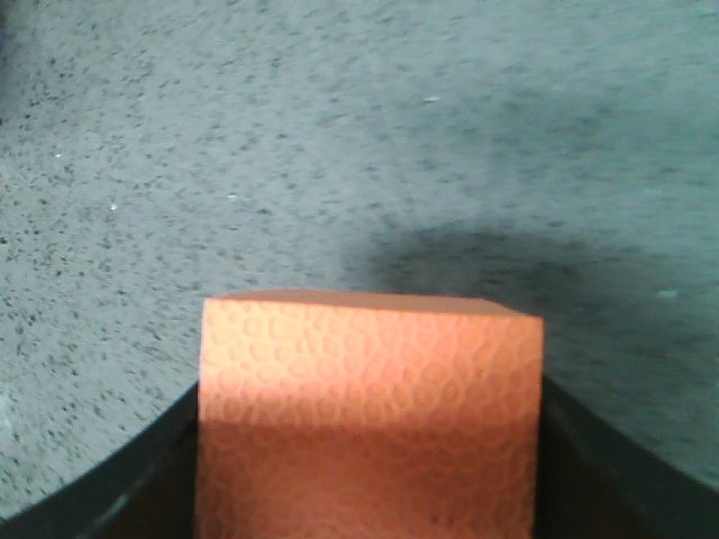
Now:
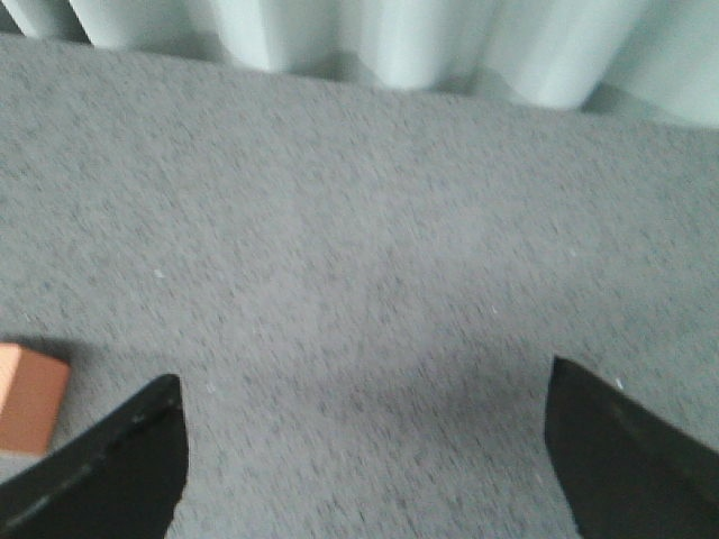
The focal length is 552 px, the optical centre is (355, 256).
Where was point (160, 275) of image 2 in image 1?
[450, 92]
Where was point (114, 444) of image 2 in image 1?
on the gripper
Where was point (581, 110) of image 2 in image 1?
out of view
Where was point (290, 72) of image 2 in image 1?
out of view
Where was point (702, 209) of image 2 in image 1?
out of view
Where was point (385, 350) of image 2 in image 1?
out of view
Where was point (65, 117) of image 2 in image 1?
out of view
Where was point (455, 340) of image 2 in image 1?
out of view
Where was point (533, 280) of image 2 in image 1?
out of view
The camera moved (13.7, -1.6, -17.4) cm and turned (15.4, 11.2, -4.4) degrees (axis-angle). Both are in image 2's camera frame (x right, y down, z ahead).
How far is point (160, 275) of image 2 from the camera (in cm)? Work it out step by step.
Same point in image 1: (450, 92)
Lens distortion: small
Without the rotation = (450, 92) rotated by (-15.4, -11.2, 4.4) degrees = (345, 250)
Parallax in x = 345 − 160 = 185 px
Pixels from centre = 345 − 355 = -10 px
Depth = (focal length × move right − pixels from centre × move ahead) ÷ parallax = (552 × 13.7 − (-10) × (-17.4)) ÷ 185 = (7562.4 − 174) ÷ 185 = 7388.4 ÷ 185 = 39.9 cm
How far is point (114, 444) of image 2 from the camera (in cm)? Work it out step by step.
Same point in image 1: it moves with the camera, so can't triangulate
Depth ≈ 8.5 cm
